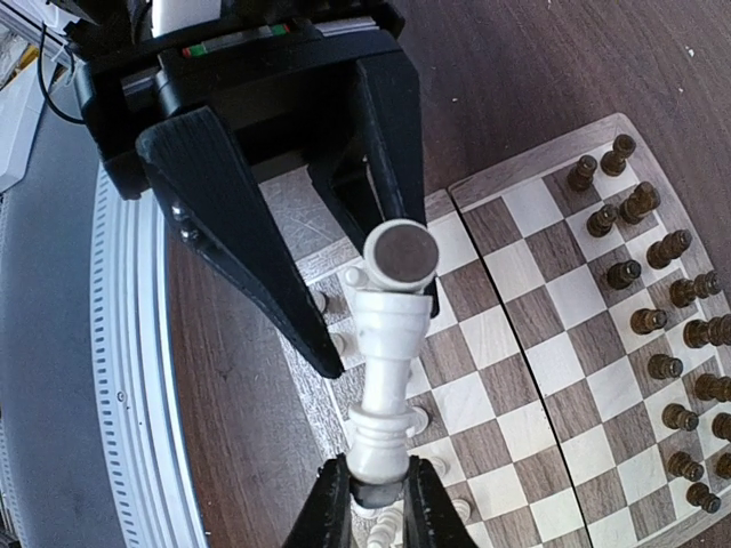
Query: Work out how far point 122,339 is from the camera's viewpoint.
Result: 0.328 m.
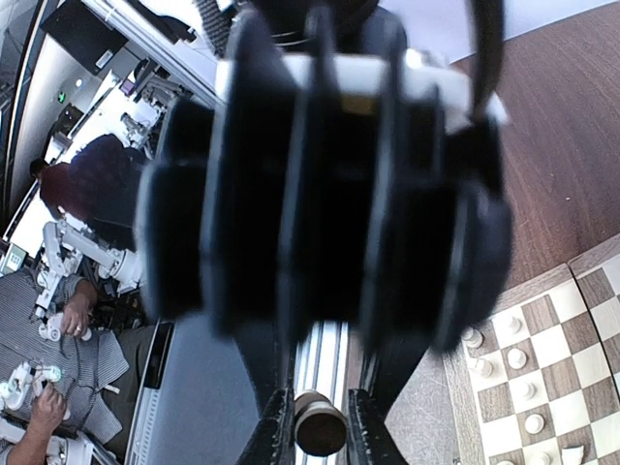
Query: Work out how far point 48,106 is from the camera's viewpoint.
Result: 3.543 m.
